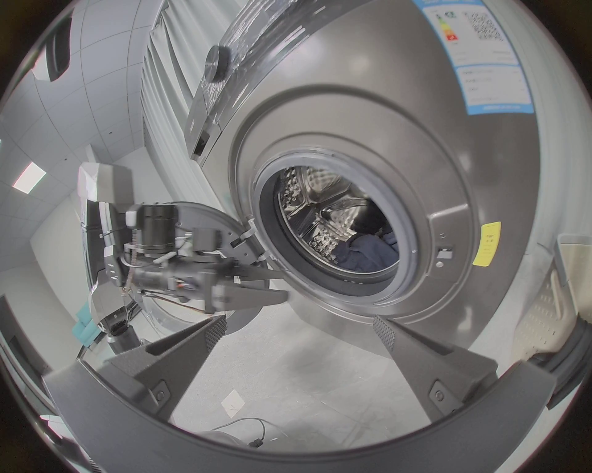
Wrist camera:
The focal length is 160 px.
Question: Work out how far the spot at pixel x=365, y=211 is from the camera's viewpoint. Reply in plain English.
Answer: From where the picture was taken, the spot at pixel x=365, y=211 is about 56.8 cm away.

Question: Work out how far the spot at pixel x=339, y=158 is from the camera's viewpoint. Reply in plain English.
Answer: From where the picture was taken, the spot at pixel x=339, y=158 is about 16.4 cm away.

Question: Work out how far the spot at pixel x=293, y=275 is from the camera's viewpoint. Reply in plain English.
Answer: From where the picture was taken, the spot at pixel x=293, y=275 is about 45.3 cm away.

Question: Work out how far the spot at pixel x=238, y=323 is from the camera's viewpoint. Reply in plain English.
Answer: From where the picture was taken, the spot at pixel x=238, y=323 is about 47.1 cm away.

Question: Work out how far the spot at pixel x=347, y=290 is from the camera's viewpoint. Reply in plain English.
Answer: From where the picture was taken, the spot at pixel x=347, y=290 is about 35.3 cm away.

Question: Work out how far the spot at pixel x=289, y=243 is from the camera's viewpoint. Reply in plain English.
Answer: From where the picture was taken, the spot at pixel x=289, y=243 is about 43.8 cm away.

